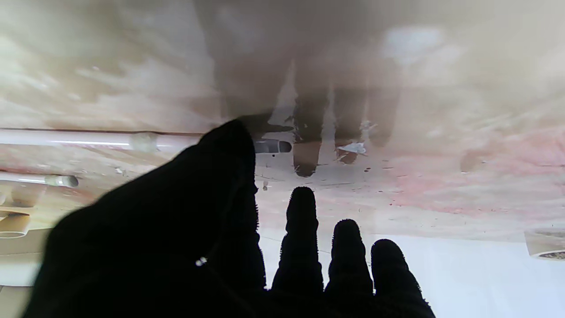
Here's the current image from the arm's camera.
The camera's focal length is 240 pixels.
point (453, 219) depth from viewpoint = 293 millimetres.
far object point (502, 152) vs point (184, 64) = Point (502, 152).
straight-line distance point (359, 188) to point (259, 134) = 114 millimetres.
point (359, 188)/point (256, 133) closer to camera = Point (256, 133).
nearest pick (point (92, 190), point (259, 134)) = Point (259, 134).
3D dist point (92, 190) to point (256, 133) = 282 millimetres.
